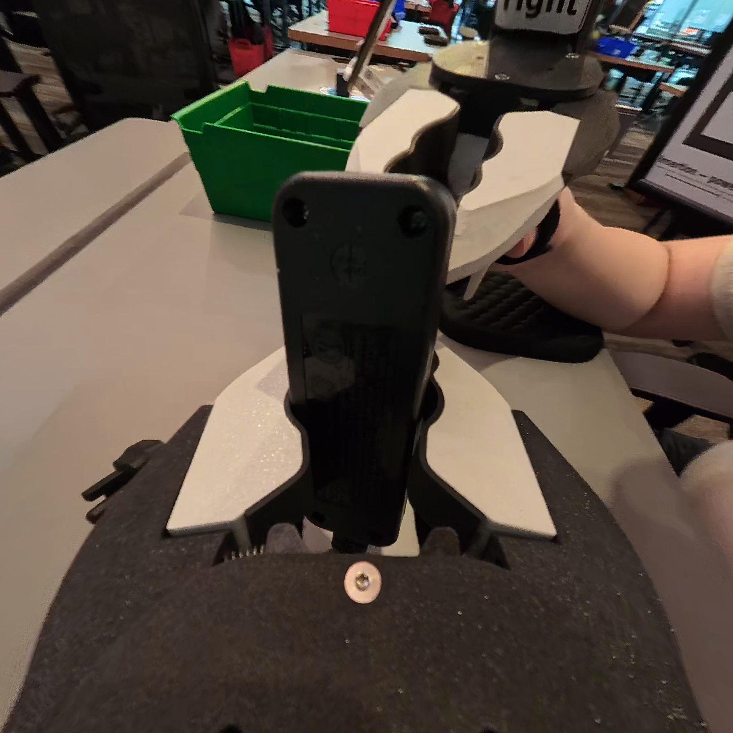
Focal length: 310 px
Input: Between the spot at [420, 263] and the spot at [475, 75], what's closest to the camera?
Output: spot at [420, 263]
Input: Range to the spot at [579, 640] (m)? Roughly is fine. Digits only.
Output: 0.04
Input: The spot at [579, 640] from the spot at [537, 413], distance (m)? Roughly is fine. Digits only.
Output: 0.26
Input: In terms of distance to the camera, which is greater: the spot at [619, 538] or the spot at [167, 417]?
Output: spot at [167, 417]
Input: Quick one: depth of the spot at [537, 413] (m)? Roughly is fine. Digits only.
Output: 0.27
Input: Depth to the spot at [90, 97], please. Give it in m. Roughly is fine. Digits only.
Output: 1.07
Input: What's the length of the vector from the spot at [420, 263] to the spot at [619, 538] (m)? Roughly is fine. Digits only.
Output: 0.07
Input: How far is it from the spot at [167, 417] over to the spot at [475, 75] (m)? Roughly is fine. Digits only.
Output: 0.27
